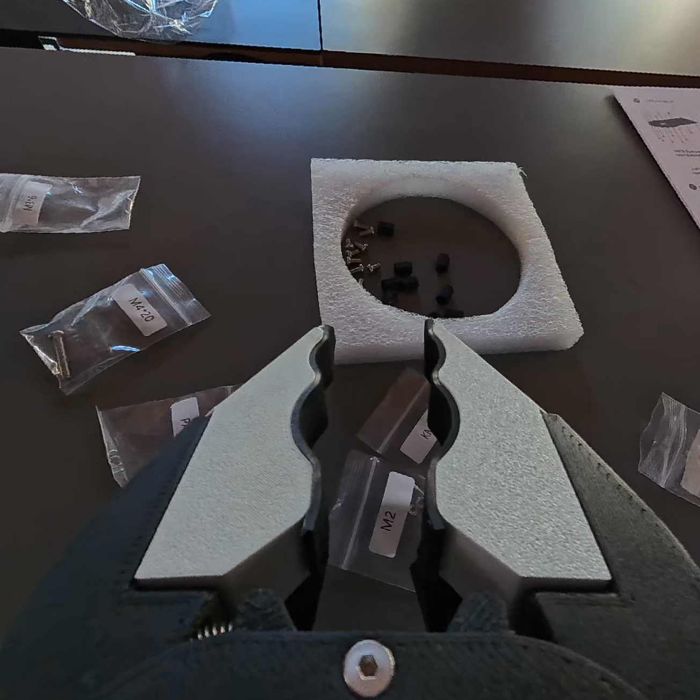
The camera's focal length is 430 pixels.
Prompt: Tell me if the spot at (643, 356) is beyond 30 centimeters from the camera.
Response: No.

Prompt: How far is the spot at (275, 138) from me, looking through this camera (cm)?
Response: Roughly 26.3 centimeters.

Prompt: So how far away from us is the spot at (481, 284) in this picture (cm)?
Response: Estimated at 21.5 centimeters.

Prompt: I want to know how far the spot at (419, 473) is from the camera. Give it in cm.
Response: It's 16.4 centimeters away.

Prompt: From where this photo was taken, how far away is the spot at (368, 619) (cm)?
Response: It's roughly 13.9 centimeters from the lens.

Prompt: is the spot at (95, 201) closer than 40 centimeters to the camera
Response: Yes.

